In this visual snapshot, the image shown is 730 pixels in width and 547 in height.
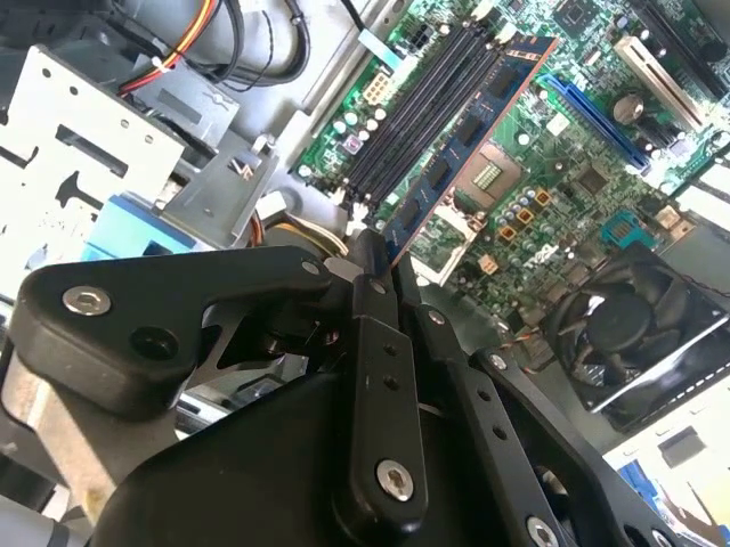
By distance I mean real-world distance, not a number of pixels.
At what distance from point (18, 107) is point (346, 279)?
155mm

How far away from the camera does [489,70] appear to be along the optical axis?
0.30m

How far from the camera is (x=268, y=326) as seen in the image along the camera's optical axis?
10.7 centimetres

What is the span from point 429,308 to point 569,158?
0.27 m

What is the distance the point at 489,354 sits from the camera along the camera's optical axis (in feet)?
0.38

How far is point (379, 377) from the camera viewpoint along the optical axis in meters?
0.08

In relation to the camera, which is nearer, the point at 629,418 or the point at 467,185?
the point at 629,418

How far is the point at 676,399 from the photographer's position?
0.25m

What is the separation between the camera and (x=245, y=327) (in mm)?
104

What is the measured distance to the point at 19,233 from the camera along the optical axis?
0.659 feet

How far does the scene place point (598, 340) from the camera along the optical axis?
0.29 meters

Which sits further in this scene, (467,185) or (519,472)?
(467,185)

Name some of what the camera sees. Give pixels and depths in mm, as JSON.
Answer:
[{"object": "ram", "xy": [468, 141], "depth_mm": 136}]

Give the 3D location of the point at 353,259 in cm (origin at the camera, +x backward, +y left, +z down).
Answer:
(-14.5, 0.4, -0.4)

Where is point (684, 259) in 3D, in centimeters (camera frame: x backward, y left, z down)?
(-31.2, -22.4, -0.9)

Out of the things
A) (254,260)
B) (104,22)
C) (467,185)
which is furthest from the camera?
(467,185)

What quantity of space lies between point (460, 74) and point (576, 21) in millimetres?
80

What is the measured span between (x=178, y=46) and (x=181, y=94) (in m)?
0.03
